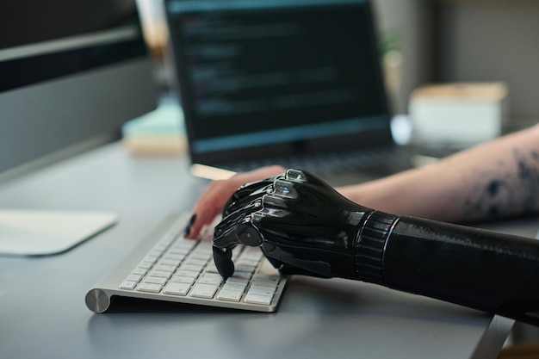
closest to cam between the point at 49,44 and the silver keyboard at 188,275?
[A] the silver keyboard at 188,275
[B] the point at 49,44
[A]
closest to cam between the point at 477,207 and the point at 278,213?
[A] the point at 477,207
[B] the point at 278,213
[B]
Distance of the point at 10,283 from camera < 34 cm?
[A] Yes
[B] No
[B]
From the silver keyboard at 188,275, how far is the point at 477,207?
[A] 193 cm
[B] 100 cm
[C] 26 cm
[D] 51 cm
[C]
